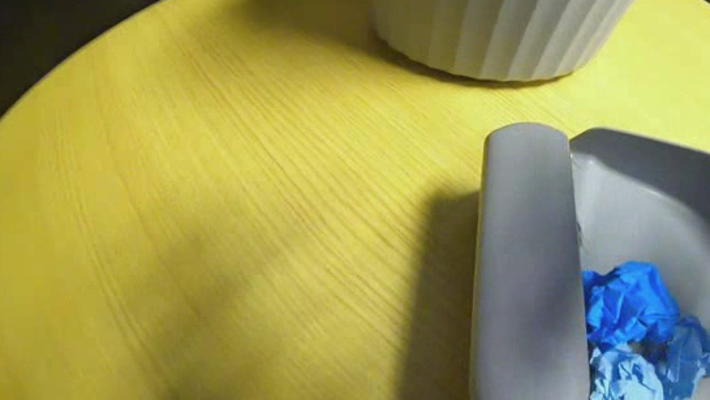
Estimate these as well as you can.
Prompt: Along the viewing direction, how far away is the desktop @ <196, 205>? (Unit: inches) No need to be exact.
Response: 9

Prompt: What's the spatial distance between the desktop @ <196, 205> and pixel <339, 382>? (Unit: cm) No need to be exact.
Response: 14

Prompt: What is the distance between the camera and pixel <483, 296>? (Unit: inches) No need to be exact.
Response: 5

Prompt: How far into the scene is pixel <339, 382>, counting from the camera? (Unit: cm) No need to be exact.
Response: 17

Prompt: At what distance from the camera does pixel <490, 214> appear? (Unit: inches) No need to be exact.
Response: 5

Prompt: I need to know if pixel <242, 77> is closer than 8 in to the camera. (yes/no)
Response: no

